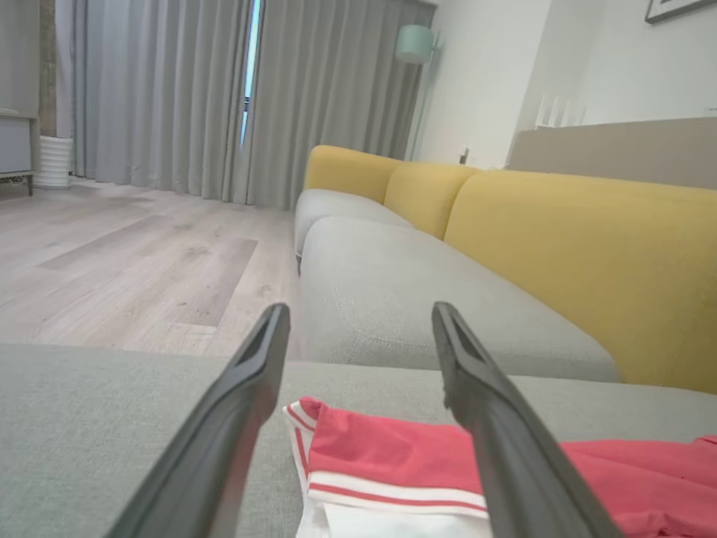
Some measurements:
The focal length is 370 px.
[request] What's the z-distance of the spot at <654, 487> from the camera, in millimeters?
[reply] Around 229 mm.
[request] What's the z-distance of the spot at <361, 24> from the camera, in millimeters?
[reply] Around 3235 mm.
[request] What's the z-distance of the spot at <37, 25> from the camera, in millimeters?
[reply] Around 2316 mm.
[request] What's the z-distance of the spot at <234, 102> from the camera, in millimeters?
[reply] Around 3237 mm.
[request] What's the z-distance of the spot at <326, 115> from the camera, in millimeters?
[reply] Around 3394 mm.
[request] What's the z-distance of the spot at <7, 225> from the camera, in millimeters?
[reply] Around 1656 mm.
